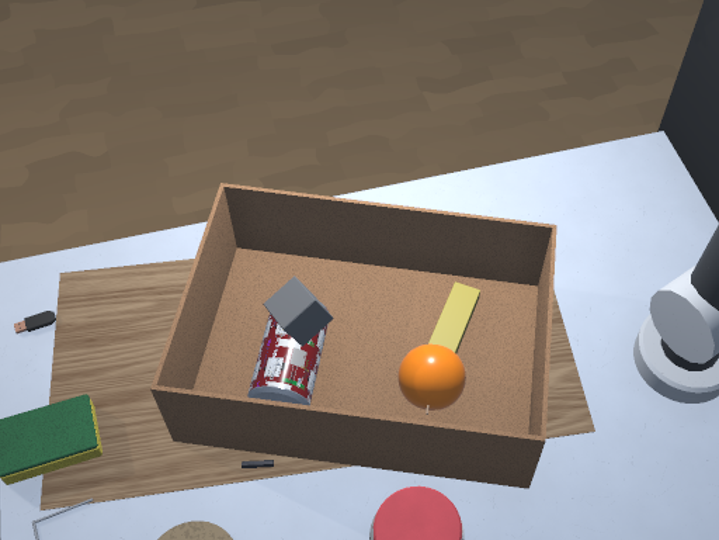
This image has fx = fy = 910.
What's the depth to the block seen at (455, 317), in meters?
=> 1.048 m.
how far the plug seen at (35, 322) from the block seen at (455, 317)
Use meters.
=> 0.478 m.
I want to know how far the sponge seen at (45, 439) is from the camera. Use meters.
=> 0.970 m.
